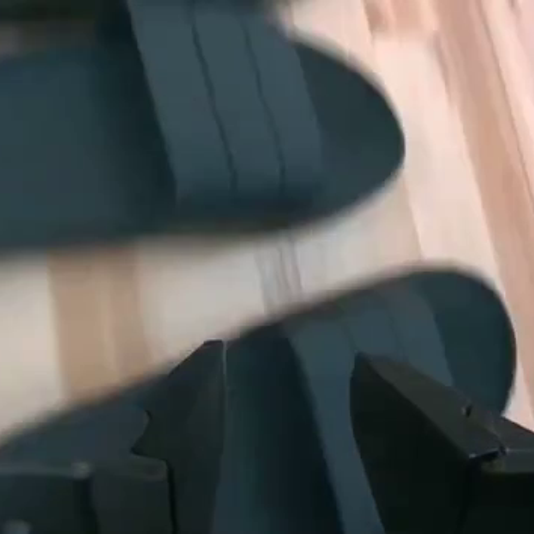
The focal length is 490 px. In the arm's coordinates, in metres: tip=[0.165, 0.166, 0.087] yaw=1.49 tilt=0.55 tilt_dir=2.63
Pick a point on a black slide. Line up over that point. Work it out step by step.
Black slide: pixel (184, 125)
Going straight down, the gripper lands at: (204, 349)
Gap right in the picture ~ -0.018 m
Gap up in the picture ~ 0.073 m
Picture right, in the arm's axes = (cos(yaw), sin(yaw)) = (cos(1.49), sin(1.49)) = (0.081, 0.997)
Picture up, in the arm's axes = (-sin(yaw), cos(yaw)) = (-0.997, 0.081)
Move = gap right * picture right + gap up * picture up = -0.018 * (0.081, 0.997) + 0.073 * (-0.997, 0.081) = (-0.074, -0.012) m
Goal = tip + move = (0.165, 0.166) + (-0.074, -0.012) = (0.091, 0.154) m
Distance to move = sqrt((-0.074)**2 + (-0.012)**2) = 0.075 m
Lined up to begin with (within 0.02 m)? 0.075 >= 0.02, so no
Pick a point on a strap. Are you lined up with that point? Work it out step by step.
Strap: pixel (220, 62)
Going straight down, the gripper lands at: (204, 349)
Gap right in the picture ~ -0.004 m
Gap up in the picture ~ 0.102 m
Picture right, in the arm's axes = (cos(yaw), sin(yaw)) = (cos(1.49), sin(1.49)) = (0.081, 0.997)
Picture up, in the arm's axes = (-sin(yaw), cos(yaw)) = (-0.997, 0.081)
Move = gap right * picture right + gap up * picture up = -0.004 * (0.081, 0.997) + 0.102 * (-0.997, 0.081) = (-0.102, 0.004) m
Goal = tip + move = (0.165, 0.166) + (-0.102, 0.004) = (0.063, 0.170) m
Distance to move = sqrt((-0.102)**2 + 0.004**2) = 0.102 m
Lined up (within 0.02 m)? 0.102 >= 0.02, so no
